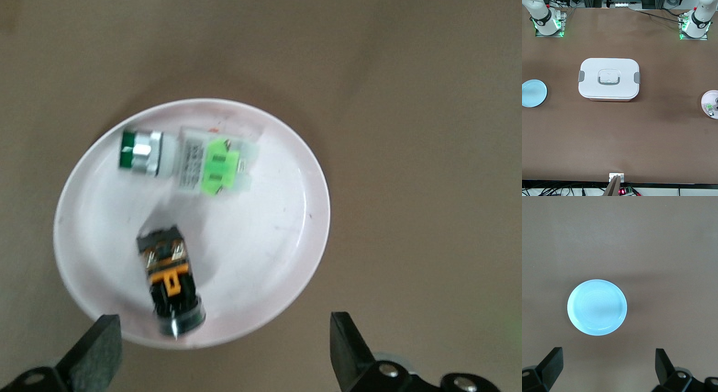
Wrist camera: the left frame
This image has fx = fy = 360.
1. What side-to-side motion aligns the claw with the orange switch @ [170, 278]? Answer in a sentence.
The lateral move that lines the hand up with the orange switch @ [170, 278] is 40 millimetres to the left.
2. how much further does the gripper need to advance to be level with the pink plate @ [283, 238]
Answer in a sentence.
Along where the gripper points, the separation between its tips and the pink plate @ [283, 238] is 116 millimetres.
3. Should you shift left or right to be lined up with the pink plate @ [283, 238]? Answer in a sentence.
The pink plate @ [283, 238] is positioned to the gripper's right.
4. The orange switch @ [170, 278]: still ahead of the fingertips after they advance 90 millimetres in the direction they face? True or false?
False.
